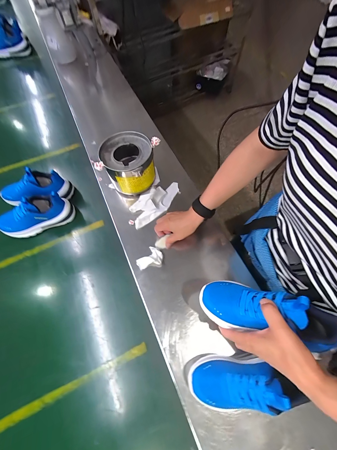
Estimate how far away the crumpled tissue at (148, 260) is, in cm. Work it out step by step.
Opposite edges: (136, 260), (163, 260)
Real size: about 6.9 cm
Apparent size = 163 - 136 = 27 px
Focal length: about 190 px
Distance = focal length * real size / apparent size = 190 * 6.9 / 27 = 48.6 cm
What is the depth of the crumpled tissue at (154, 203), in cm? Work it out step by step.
Opposite edges: (129, 221), (179, 189)
Real size: about 17.2 cm
Apparent size = sqrt((179 - 129)^2 + (221 - 189)^2) = 59 px
Distance = focal length * real size / apparent size = 190 * 17.2 / 59 = 55.4 cm
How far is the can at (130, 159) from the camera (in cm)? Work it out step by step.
Opposite edges: (126, 131), (126, 195)
Real size: about 18.8 cm
Apparent size = 195 - 131 = 64 px
Distance = focal length * real size / apparent size = 190 * 18.8 / 64 = 55.8 cm
